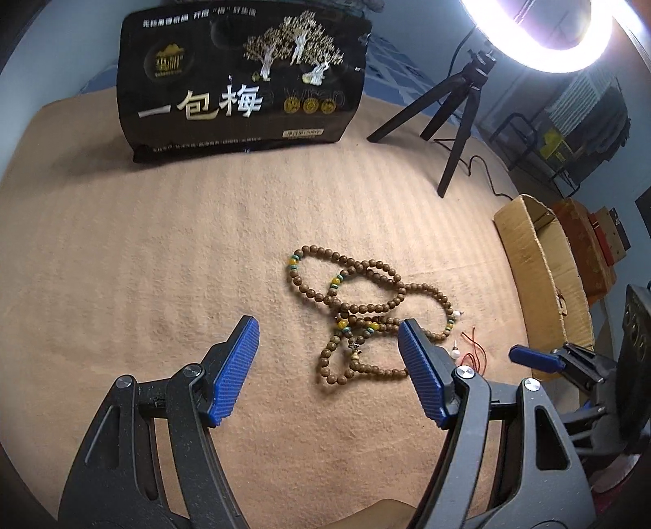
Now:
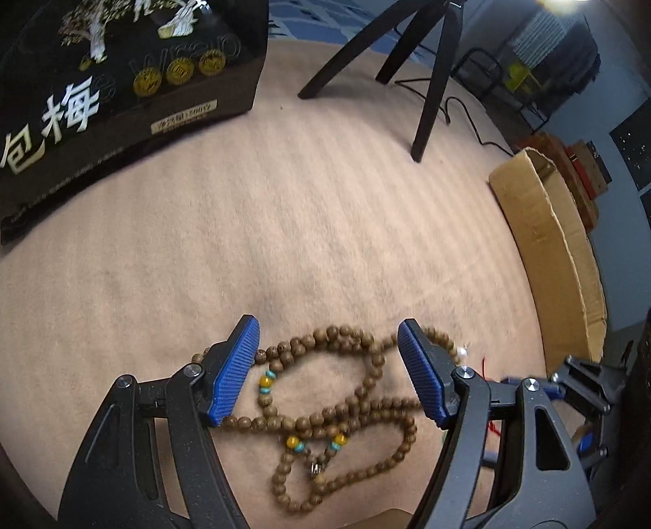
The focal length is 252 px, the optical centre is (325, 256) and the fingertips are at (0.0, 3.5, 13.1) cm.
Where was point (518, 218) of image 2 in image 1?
[512, 245]
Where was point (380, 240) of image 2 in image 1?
[409, 231]
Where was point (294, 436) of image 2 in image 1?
[345, 319]
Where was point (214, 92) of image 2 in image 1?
[323, 124]
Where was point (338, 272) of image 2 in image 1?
[383, 241]
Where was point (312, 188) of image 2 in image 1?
[372, 194]
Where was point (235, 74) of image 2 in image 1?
[338, 116]
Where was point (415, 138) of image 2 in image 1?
[441, 180]
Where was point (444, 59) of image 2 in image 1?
[464, 129]
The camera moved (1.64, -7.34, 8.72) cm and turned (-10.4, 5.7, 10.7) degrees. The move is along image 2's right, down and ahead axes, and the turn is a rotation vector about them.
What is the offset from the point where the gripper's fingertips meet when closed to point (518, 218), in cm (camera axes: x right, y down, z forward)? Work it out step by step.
Same point in image 1: (512, 245)
Lens distortion: too large to triangulate
Estimated depth ≈ 20.5 cm
Right of the camera ≈ 20.4 cm
Down from the camera ≈ -4.0 cm
Offset = (right, down, depth) - fingertips = (20.4, -4.0, 20.5) - (0.0, 3.5, 13.1) = (20.4, -7.5, 7.4) cm
Between the fingers? no
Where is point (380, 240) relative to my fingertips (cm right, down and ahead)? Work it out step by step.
Same point in image 1: (409, 231)
Lens distortion: small
Corrected for the turn = (409, 231) rotated by (10.4, -5.7, -10.7) degrees = (374, 172)
Disparity in y = 172 - 240 = -68 px
Pixels from centre = 172 - 256 = -84 px
Depth = (focal length * move down - pixels from centre * move ahead) / disparity = (252 * (-7.34) - (-84) * 8.72) / (-68) = (-1849.68 - (-732.48)) / (-68) = -1117.2 / (-68) = 16.4 cm
Right of the camera = (x - centre x) * depth / focal length = (380 - 325) * 16.4 / 252 = 3.6 cm
Down from the camera = (y - centre y) * depth / focal length = (240 - 256) * 16.4 / 252 = -1.0 cm
Offset = (right, down, depth) - fingertips = (3.6, -1.0, 16.4) - (0.0, 3.5, 13.1) = (3.6, -4.5, 3.3) cm
Between the fingers? no
